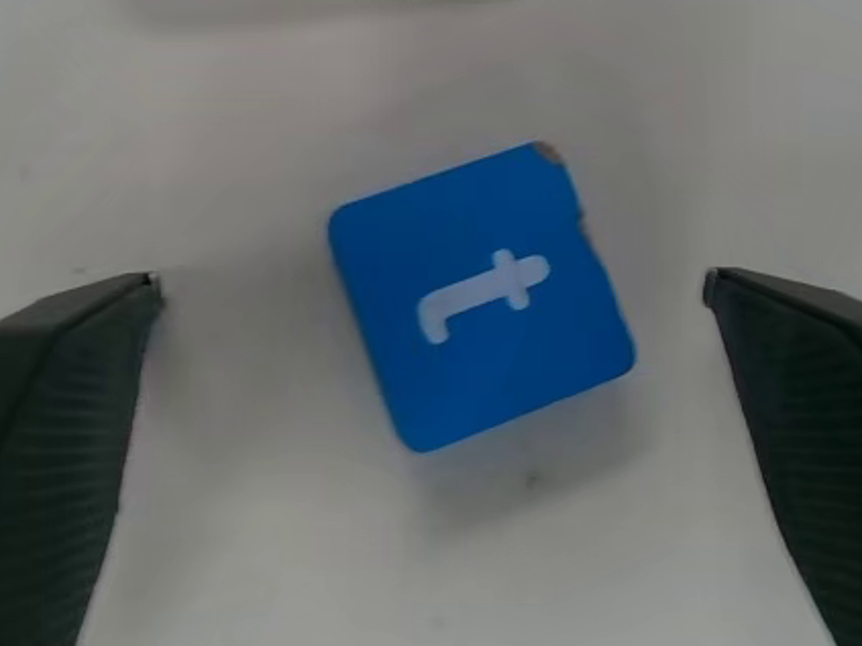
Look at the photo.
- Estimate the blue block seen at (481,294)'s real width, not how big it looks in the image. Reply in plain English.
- The blue block seen at (481,294) measures 2.9 cm across.
